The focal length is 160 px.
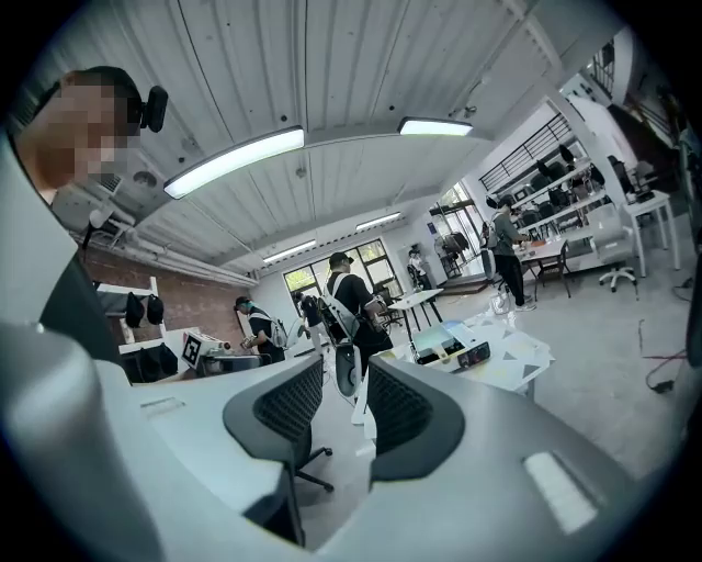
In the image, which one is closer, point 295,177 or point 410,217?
point 295,177

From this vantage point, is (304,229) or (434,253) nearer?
(304,229)

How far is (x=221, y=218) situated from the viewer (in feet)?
6.48

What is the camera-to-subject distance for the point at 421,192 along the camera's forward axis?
3.63m

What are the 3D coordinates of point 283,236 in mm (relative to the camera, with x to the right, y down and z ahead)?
(-1279, -816, 3114)

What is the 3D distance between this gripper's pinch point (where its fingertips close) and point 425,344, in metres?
0.70

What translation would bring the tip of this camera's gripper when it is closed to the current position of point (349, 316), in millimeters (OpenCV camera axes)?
(14, 270, 1260)

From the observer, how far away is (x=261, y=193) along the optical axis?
195.1 cm

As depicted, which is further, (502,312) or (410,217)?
(410,217)

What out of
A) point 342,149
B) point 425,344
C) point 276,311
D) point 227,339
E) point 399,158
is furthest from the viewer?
point 276,311

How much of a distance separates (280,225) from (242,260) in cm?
144.2

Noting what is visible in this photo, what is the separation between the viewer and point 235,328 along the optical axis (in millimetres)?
3123

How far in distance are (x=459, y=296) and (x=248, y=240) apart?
480.7 cm

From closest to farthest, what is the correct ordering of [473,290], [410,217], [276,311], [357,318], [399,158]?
[357,318]
[399,158]
[473,290]
[276,311]
[410,217]

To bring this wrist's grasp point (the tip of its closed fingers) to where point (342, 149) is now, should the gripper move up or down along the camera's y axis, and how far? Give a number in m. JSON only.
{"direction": "up", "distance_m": 1.658}

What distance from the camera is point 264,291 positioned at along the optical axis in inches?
171.41

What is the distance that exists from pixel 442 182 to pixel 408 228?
163.9 cm

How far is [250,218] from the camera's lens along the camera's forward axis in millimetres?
2341

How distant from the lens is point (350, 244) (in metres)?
4.61

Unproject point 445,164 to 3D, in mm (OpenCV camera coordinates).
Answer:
(2008, -2350, 2757)

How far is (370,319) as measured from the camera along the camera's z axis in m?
1.40

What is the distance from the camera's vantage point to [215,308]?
272.8 centimetres

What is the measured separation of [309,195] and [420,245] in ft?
11.86

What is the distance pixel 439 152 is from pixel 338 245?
323.2 centimetres

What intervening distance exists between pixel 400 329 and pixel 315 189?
3.29 m

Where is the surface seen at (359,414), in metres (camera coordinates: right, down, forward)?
(0.043, 0.546, 0.558)

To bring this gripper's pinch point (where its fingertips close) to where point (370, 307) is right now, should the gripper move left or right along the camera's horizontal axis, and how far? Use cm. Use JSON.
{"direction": "right", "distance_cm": 18.8}
